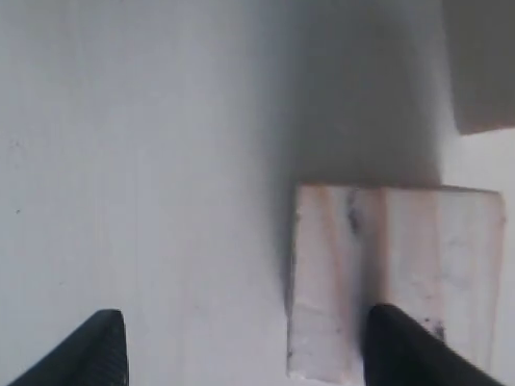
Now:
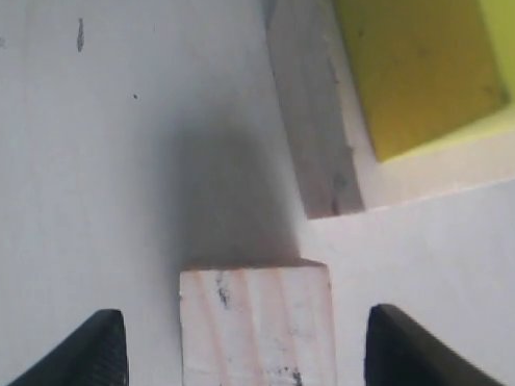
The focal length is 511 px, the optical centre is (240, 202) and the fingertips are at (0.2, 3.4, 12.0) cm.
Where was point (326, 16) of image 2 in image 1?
out of view
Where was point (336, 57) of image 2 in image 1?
out of view
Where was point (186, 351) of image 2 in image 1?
[298, 283]
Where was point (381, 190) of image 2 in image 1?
out of view
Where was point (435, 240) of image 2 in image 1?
out of view
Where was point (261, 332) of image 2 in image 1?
[400, 273]
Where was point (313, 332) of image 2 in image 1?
[471, 279]
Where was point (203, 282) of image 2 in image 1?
[329, 201]
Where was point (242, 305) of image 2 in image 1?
[379, 236]
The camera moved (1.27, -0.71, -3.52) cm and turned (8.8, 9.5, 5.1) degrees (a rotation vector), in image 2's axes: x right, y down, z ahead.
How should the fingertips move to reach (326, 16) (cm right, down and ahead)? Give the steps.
Same point in image 1: out of view, so can't triangulate
Depth by eye: about 13.5 cm
Right of the camera = (x - centre x) * depth / focal length = (326 - 240) * 13.5 / 511 = 2.3 cm
Down from the camera = (y - centre y) * depth / focal length = (16 - 202) * 13.5 / 511 = -4.9 cm
From the fingertips = (right, down, depth) - fingertips = (2.3, -4.9, 13.5) - (0.2, 3.4, 12.0) = (2.1, -8.3, 1.5) cm
Would closing now pinch that exact spot? no
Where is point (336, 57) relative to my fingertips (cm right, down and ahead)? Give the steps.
Same point in image 1: out of view, so can't triangulate
Depth by eye: about 13.5 cm
Right of the camera = (x - centre x) * depth / focal length = (336 - 240) * 13.5 / 511 = 2.5 cm
Down from the camera = (y - centre y) * depth / focal length = (57 - 202) * 13.5 / 511 = -3.8 cm
From the fingertips = (right, down, depth) - fingertips = (2.5, -3.8, 13.5) - (0.2, 3.4, 12.0) = (2.3, -7.2, 1.5) cm
Would closing now pinch that exact spot? no
